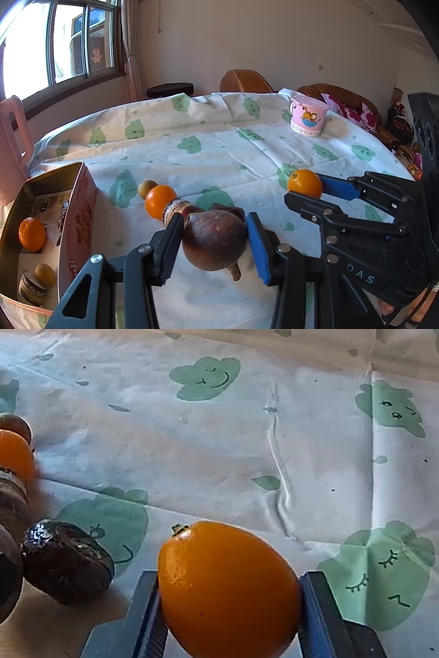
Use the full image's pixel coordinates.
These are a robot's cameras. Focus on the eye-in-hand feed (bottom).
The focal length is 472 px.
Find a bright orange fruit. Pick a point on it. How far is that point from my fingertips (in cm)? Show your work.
Where the fingertips would meet: at (232, 592), depth ≈ 12.9 cm
Bright orange fruit: at (229, 596), depth ≈ 10.1 cm
Forward = object depth - fingertip depth = 10.1 - 12.9 = -2.8 cm
Right of the fingertips ≈ -0.1 cm
Down from the fingertips ≈ -0.7 cm
Straight-line distance = √(forward² + right² + down²) = √((-2.8)² + (-0.1)² + (-0.7)²) = 2.9 cm
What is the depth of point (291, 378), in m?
0.318
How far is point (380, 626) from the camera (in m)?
0.163
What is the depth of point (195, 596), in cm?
10.2
